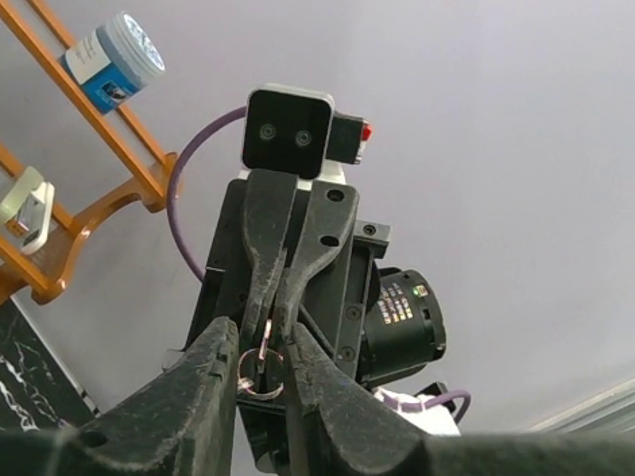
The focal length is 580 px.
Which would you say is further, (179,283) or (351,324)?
(179,283)

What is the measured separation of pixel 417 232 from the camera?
29.99 inches

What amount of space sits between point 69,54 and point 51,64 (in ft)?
0.114

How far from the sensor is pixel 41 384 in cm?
69.5

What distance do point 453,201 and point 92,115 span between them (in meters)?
0.449

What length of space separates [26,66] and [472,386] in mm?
731

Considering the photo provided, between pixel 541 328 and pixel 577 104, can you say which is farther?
pixel 541 328

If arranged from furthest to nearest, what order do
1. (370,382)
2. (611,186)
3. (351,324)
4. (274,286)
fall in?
(611,186) > (370,382) > (351,324) > (274,286)

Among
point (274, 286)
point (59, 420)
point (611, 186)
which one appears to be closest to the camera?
point (274, 286)

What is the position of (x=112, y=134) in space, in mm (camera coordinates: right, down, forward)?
(-186, -94, 517)

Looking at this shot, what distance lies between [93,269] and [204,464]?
0.749 meters

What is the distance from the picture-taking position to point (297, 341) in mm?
127

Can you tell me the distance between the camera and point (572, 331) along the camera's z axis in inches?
31.33

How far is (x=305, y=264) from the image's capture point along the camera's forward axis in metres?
0.206

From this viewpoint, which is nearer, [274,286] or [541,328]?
[274,286]

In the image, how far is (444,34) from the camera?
71.0cm

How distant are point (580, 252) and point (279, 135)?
0.595 meters

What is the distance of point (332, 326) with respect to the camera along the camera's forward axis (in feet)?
0.791

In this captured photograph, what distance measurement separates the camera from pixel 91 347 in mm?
801

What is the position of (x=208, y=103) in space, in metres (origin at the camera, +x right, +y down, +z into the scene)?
(-0.140, -0.171, 0.739)

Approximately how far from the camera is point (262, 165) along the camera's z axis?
11.83 inches

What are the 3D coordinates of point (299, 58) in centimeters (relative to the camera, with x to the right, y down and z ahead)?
(-2.3, -22.0, 72.7)

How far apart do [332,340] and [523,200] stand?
22.74 inches
